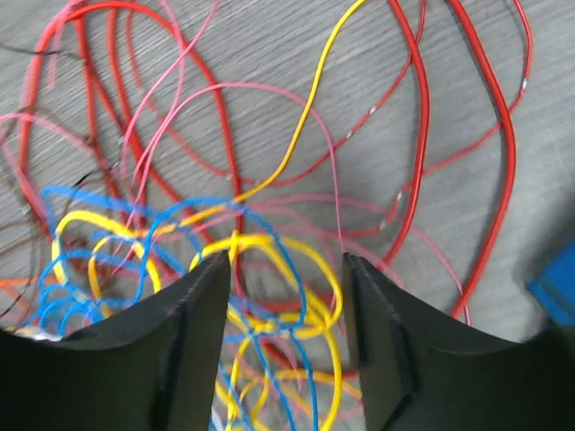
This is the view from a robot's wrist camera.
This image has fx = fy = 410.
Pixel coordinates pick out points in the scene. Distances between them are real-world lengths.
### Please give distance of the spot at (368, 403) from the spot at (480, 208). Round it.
10 cm

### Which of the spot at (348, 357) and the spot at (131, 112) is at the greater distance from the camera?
the spot at (131, 112)

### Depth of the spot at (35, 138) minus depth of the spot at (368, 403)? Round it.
13 cm

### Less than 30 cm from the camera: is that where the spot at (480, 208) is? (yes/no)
yes

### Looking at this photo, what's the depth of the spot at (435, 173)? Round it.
17 cm

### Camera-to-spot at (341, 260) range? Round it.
18 cm

